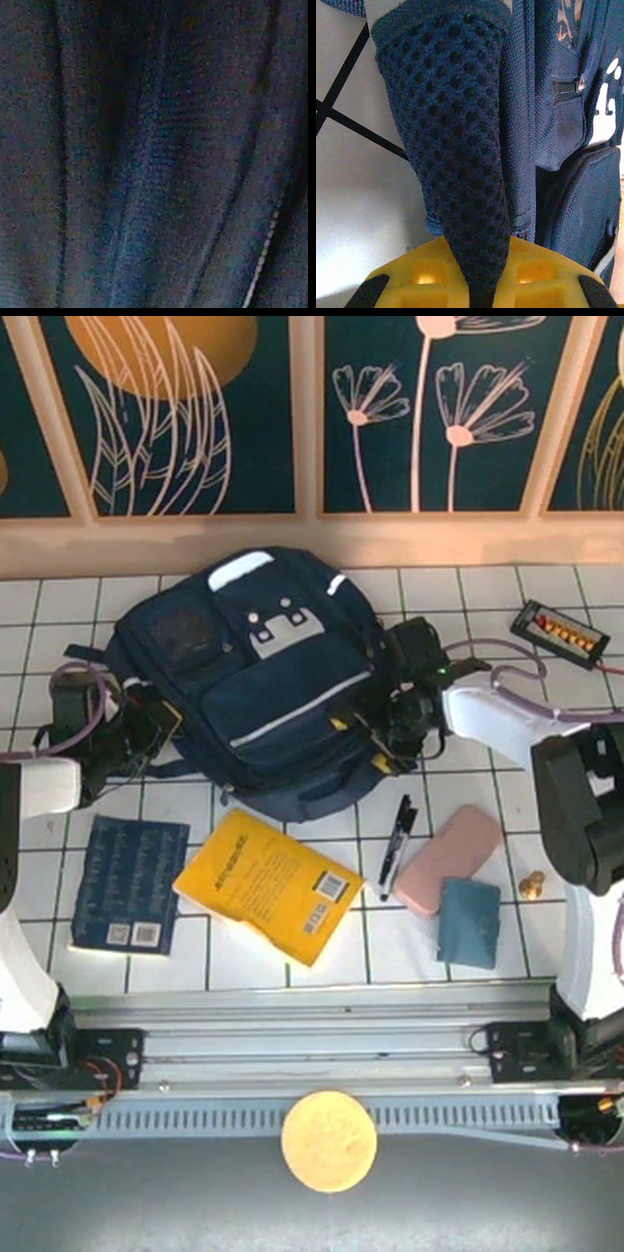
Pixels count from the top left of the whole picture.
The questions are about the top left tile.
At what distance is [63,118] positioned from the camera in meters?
0.10

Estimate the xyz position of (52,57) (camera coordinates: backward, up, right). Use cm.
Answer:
(-10.3, 1.6, -1.7)

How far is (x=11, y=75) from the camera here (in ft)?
0.35

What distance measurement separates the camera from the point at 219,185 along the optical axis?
0.10 meters

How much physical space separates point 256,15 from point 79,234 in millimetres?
48

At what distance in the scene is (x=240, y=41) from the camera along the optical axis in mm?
89

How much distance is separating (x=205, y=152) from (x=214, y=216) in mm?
10

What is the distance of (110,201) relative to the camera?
0.11 meters

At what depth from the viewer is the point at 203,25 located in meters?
0.09

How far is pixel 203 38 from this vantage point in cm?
9.3

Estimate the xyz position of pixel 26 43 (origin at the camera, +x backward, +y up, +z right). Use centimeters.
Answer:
(-10.4, 1.9, -2.1)

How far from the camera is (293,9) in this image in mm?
84

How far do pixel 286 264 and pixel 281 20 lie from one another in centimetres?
3.9

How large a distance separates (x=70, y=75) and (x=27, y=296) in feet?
0.14

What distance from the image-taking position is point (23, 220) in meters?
0.11

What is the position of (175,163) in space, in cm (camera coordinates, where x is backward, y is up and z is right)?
(-10.1, -0.1, 0.4)

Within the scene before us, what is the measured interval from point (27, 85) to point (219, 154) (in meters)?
0.04

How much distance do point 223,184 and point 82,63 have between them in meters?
0.03
